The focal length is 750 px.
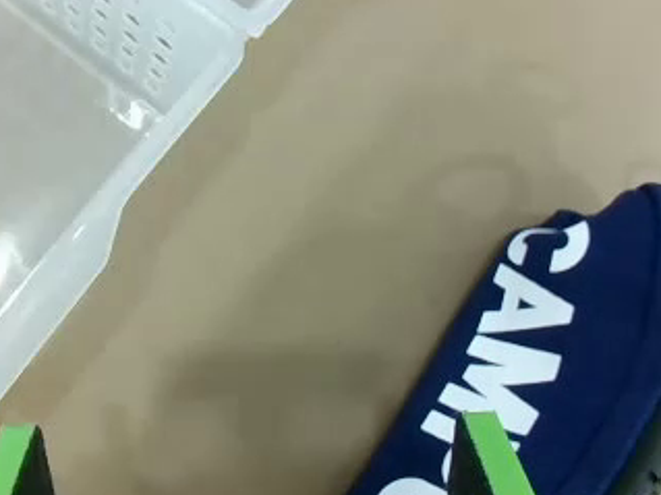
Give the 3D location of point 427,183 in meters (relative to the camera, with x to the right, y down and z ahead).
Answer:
(0.037, -0.024, 0.286)

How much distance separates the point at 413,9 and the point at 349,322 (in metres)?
0.128

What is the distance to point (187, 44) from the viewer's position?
0.208 meters

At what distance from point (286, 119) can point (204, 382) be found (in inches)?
3.93

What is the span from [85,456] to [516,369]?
148mm

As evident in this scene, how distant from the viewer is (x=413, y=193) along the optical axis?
28.4 centimetres

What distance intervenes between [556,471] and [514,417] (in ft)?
0.110

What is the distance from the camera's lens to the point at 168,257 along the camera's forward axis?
0.257 m

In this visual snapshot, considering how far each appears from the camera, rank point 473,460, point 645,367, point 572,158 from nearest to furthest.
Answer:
point 473,460
point 645,367
point 572,158

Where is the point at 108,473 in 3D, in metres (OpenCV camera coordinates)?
(-0.075, 0.078, 0.243)

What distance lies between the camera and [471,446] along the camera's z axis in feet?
0.418

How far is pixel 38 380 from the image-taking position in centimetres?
24.0

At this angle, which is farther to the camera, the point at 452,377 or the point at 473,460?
the point at 452,377

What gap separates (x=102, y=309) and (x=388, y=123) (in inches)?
4.99

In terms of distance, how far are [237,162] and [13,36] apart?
0.095 meters

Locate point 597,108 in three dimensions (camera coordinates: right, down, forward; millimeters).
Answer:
(118, -59, 312)

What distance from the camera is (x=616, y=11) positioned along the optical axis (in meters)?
0.323

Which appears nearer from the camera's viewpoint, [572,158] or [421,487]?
[421,487]

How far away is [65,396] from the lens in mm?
242

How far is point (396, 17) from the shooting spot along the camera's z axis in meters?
0.291

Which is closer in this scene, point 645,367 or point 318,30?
point 645,367

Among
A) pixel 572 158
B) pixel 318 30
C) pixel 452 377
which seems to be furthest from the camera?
pixel 572 158

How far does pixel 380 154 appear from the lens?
28.2cm
